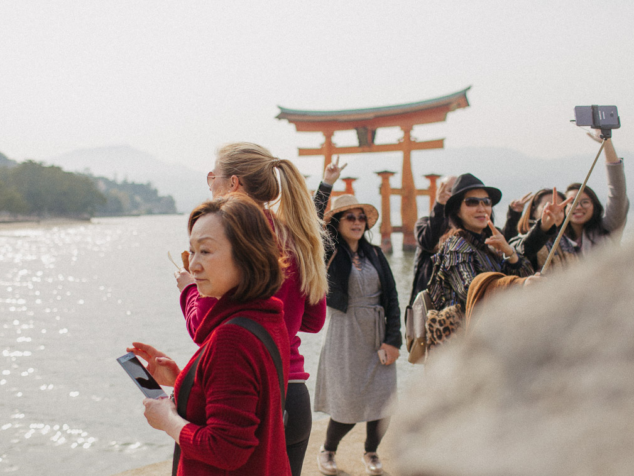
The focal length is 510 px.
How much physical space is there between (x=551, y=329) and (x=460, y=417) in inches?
4.0

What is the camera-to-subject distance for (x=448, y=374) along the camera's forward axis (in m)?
0.44

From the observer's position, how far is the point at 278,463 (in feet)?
4.23

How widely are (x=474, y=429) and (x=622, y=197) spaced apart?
3.26 m

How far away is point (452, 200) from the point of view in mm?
2700

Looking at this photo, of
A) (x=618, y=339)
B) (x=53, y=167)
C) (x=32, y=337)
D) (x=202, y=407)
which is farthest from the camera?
(x=53, y=167)

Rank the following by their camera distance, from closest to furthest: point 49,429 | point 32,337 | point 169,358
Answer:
point 169,358
point 49,429
point 32,337

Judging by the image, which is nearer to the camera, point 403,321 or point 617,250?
point 617,250

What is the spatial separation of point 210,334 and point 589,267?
0.97 m

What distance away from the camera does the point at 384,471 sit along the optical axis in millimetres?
2792

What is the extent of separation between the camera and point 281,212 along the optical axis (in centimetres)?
169

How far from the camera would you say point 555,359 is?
39 centimetres

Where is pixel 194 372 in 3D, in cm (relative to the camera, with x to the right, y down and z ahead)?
(-29, 32, 120)

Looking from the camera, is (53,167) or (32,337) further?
(53,167)

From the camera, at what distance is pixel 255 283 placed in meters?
1.24

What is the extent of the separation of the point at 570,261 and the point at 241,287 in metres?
2.10

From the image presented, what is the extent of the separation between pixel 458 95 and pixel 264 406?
15735mm

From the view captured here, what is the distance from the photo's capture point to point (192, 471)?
1.20m

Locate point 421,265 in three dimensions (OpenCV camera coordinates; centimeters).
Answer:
(65, 17, 311)

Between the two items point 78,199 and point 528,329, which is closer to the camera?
point 528,329

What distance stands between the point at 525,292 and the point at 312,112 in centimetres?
1740

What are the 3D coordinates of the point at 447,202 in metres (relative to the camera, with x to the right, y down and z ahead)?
(0.70, -0.19, 2.72)

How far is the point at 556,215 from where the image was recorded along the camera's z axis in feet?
8.53
